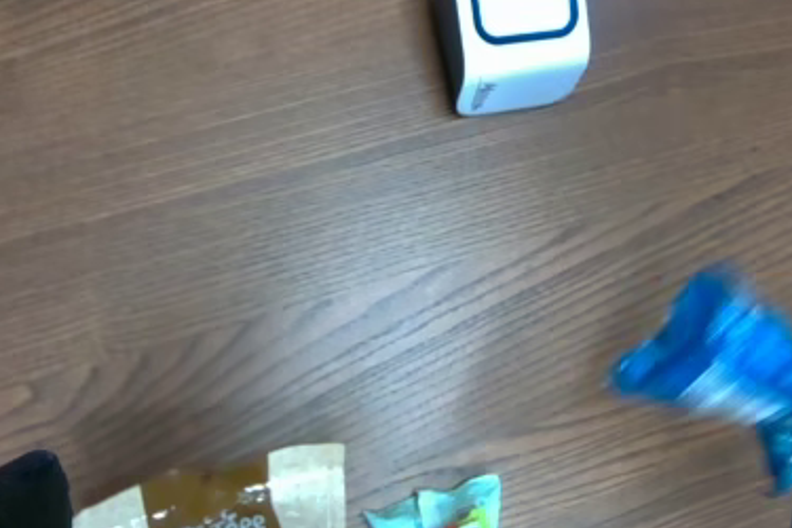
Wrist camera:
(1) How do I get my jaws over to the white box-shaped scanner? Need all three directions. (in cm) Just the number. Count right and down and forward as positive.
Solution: 5.6, -2.1, 39.5
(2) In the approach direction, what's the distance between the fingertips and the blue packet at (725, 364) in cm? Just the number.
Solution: 16.8
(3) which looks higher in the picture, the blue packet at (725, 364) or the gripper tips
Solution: the blue packet at (725, 364)
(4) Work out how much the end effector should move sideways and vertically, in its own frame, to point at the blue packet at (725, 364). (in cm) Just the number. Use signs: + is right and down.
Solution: 12.9, 9.9
